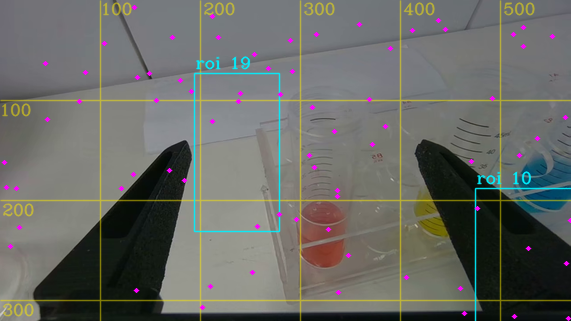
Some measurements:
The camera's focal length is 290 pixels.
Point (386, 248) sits 197 mm from the camera.
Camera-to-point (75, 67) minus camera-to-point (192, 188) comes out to 65 mm.
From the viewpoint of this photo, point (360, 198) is 220 mm away.
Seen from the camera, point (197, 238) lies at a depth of 209 mm.
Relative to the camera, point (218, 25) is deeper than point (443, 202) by 200 mm.
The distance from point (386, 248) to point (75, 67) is 345 mm.
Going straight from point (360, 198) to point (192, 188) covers 134 mm.
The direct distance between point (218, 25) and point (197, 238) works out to 219 mm.
